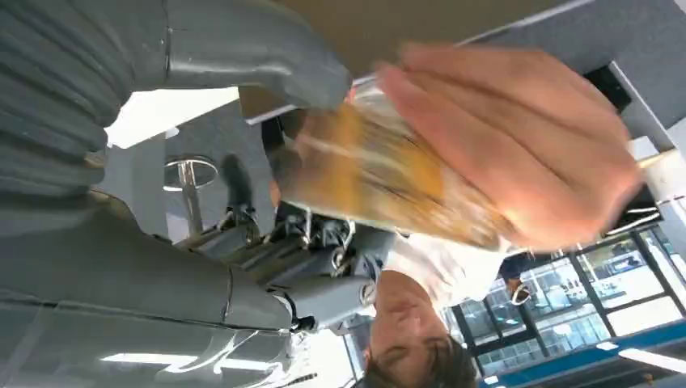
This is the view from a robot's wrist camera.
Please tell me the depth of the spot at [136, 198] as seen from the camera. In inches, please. Looks like 56.2 in.
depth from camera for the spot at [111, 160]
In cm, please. 146.7 cm.
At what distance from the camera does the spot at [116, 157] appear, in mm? Close to 1460 mm.
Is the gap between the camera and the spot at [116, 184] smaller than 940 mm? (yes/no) no
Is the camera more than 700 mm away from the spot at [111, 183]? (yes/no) yes
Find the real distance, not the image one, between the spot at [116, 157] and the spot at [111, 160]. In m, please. It comes to 0.032 m.
